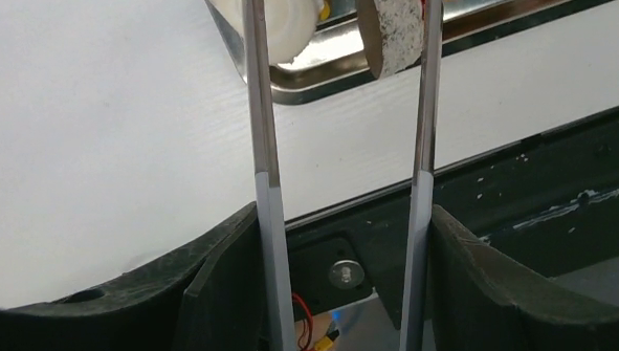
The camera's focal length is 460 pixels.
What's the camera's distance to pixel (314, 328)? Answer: 16.3 in
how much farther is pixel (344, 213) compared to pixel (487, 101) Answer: 2.1 in
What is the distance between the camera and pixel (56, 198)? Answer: 14.4 in
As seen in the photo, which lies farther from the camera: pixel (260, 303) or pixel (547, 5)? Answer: Pixel (547, 5)
